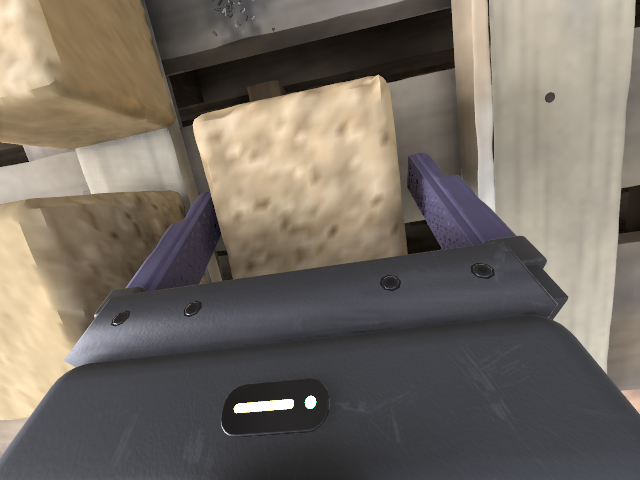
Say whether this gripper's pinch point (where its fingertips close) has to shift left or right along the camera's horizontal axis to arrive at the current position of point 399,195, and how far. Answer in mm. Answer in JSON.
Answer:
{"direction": "right", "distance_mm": 42}

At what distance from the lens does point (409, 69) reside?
297 millimetres

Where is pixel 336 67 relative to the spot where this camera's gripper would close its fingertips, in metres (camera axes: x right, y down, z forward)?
(0.024, -0.161, 0.133)

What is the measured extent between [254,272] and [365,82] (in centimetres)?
10.0

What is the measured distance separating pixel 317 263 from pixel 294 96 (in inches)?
2.94

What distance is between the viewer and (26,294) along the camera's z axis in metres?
0.10

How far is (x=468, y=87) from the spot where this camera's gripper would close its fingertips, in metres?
0.12

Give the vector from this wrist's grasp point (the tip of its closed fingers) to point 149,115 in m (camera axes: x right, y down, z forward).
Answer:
(-0.096, -0.044, 0.001)

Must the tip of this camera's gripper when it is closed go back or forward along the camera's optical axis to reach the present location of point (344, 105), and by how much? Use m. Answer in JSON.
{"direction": "back", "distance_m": 0.043}

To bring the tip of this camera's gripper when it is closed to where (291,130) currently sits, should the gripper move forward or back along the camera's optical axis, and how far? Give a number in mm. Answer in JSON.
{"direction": "back", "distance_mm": 40}

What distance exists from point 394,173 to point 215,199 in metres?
0.08

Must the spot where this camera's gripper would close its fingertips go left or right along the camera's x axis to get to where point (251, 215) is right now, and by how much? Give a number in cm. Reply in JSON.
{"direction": "left", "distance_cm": 2.7}

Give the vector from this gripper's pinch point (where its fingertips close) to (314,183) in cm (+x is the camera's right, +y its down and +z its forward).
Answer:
(0.3, 0.5, -3.5)

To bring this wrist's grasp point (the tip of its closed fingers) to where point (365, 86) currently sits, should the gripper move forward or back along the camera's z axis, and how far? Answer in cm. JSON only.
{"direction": "back", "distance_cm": 4.5}

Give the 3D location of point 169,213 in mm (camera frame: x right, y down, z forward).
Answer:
(-100, -18, 168)

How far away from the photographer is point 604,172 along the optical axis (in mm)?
159

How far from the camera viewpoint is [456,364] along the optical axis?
4.4 cm

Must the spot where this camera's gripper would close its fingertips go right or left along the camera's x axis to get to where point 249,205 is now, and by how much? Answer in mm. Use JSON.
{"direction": "left", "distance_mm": 28}

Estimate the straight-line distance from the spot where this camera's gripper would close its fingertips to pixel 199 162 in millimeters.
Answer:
103

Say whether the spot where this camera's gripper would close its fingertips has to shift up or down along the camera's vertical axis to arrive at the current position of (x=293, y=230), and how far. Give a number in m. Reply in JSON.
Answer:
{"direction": "down", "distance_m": 0.026}
